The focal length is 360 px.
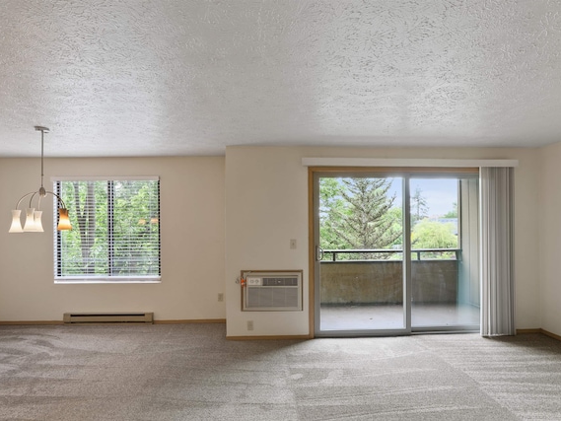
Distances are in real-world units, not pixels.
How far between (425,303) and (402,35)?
153 inches

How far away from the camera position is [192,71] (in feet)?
7.03

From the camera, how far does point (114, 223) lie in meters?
5.32

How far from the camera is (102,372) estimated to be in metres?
3.54

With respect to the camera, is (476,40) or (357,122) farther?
(357,122)

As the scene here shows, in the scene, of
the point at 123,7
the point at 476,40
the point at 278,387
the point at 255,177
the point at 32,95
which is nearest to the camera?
the point at 123,7

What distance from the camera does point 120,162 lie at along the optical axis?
17.3 ft

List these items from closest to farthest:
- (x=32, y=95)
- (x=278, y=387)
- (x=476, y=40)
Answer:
1. (x=476, y=40)
2. (x=32, y=95)
3. (x=278, y=387)

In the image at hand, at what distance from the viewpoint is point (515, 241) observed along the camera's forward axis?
188 inches

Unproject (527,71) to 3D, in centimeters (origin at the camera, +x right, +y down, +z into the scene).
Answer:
(149, -84, 221)

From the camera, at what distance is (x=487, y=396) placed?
3092 mm

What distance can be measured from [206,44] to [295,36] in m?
0.45

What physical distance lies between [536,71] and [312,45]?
1.44 metres

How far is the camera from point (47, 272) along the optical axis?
17.1ft

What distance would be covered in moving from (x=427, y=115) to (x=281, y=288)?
2.57 meters

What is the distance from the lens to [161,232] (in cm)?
529

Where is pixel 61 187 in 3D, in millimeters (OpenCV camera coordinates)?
(-3252, -337, 5312)

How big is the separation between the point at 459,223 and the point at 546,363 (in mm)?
1788

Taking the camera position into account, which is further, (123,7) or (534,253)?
(534,253)

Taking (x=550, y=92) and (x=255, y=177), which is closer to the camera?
(x=550, y=92)

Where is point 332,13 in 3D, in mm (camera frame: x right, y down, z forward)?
(221, -835, 1539)

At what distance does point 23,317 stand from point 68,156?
8.02ft

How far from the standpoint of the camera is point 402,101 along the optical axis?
2.76 meters
